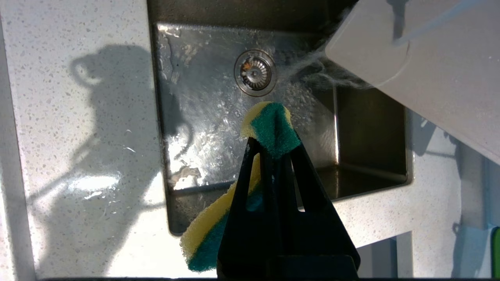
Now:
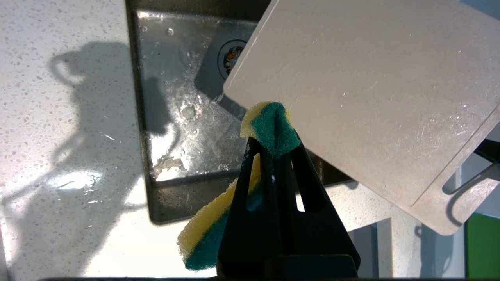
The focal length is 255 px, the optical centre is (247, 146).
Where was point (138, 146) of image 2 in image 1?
[158, 158]
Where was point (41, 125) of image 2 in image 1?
[69, 139]
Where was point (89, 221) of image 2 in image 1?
[112, 231]
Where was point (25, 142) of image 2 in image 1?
[54, 155]
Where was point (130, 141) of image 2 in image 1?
[151, 153]
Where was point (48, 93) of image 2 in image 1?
[75, 108]
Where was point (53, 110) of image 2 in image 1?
[80, 124]
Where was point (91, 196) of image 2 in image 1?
[114, 207]
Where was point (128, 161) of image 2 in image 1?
[149, 173]
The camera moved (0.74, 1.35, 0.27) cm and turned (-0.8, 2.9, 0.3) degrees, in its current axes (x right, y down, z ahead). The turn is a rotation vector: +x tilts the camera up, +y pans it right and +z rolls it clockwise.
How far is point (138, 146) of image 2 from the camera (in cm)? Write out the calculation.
In image 1: (158, 158)
Lens distortion: small
Without the rotation = (158, 158) rotated by (0.8, -2.9, -0.3) degrees = (143, 155)
Parallax in y = 155 - 146 = 9 px, too small to triangulate
Depth: about 35.7 cm
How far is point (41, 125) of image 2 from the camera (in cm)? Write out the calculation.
In image 1: (69, 139)
Lens distortion: small
Without the rotation = (69, 139) rotated by (0.8, -2.9, -0.3) degrees = (49, 136)
Parallax in y = 136 - 125 = 11 px
Pixels from centre = 136 - 146 = -10 px
Depth = (focal length * move down - pixels from centre * move ahead) / parallax = (255 * 1.35 - (-10) * 0.27) / 11 = (344.25 - (-2.7)) / 11 = 346.95 / 11 = 31.5 cm
